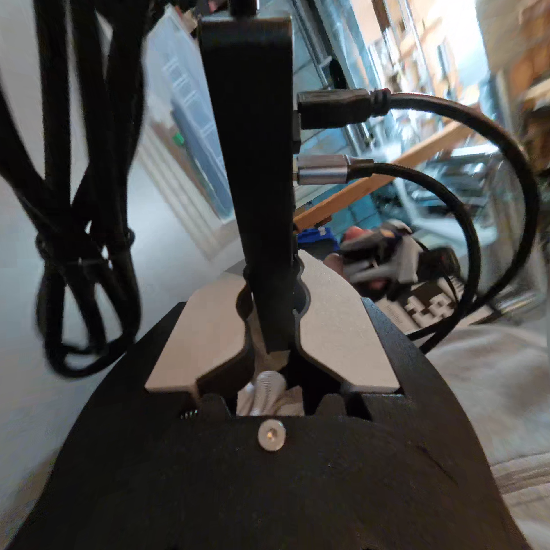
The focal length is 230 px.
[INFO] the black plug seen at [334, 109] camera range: 8.5 centimeters.
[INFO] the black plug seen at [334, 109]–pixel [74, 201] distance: 8.9 centimeters.
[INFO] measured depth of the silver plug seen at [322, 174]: 9.5 centimeters.
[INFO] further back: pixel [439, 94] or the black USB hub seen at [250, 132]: Pixel [439, 94].
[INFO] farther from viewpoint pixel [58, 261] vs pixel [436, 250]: Pixel [436, 250].
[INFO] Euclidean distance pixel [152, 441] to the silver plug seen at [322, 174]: 9.9 centimeters.
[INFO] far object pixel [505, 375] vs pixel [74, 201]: Pixel [505, 375].
